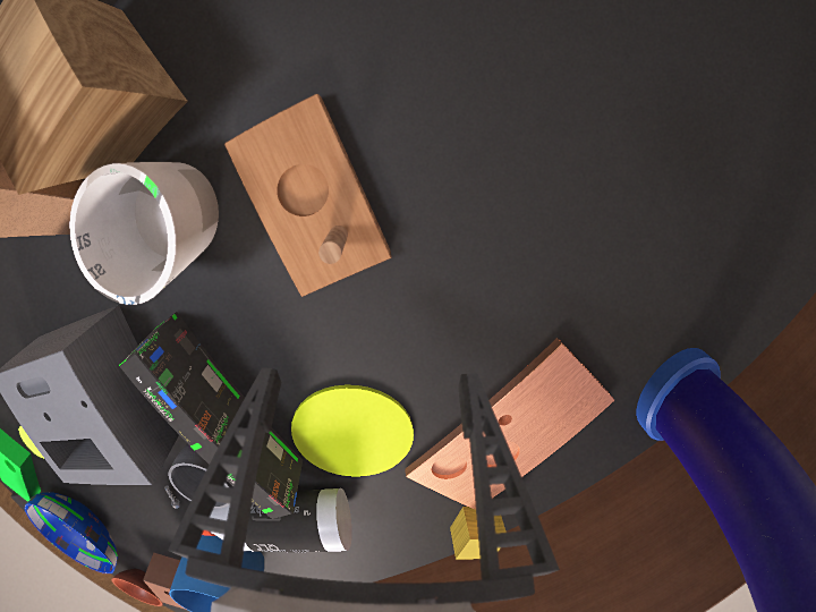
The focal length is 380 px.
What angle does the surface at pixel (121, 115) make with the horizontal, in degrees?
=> 90
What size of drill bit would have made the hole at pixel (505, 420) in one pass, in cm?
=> 1.0
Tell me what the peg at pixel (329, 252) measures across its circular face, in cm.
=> 1.0
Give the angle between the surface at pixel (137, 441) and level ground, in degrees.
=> 90
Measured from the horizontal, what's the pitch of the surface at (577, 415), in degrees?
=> 0
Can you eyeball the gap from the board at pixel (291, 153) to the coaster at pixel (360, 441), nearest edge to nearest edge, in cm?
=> 7.1
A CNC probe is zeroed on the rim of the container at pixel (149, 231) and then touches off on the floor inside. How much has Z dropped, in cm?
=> 5.3
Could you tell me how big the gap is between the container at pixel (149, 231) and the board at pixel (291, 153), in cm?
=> 2.2
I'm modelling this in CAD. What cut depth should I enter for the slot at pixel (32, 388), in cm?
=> 0.4
